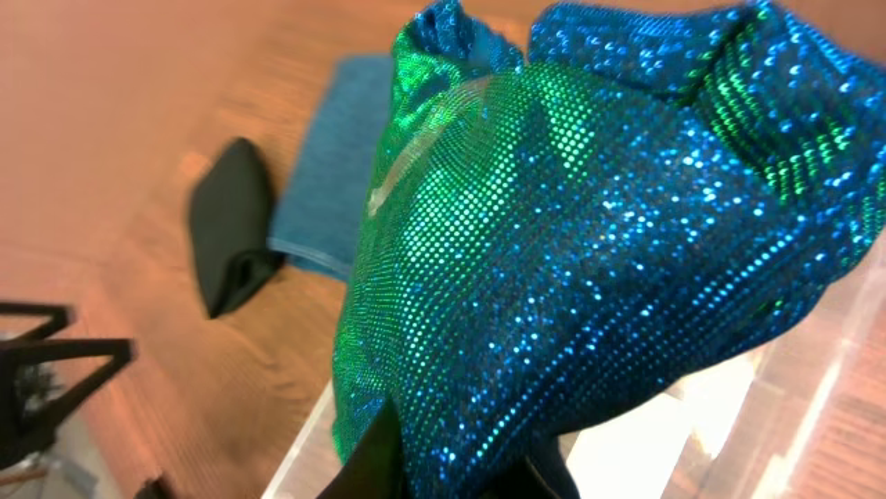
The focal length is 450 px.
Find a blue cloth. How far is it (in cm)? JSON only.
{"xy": [314, 226], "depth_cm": 52.7}
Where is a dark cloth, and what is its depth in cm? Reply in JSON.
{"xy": [231, 200], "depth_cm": 61.9}
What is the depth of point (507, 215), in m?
0.073
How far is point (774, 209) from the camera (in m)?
0.063
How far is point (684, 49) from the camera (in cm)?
7.7
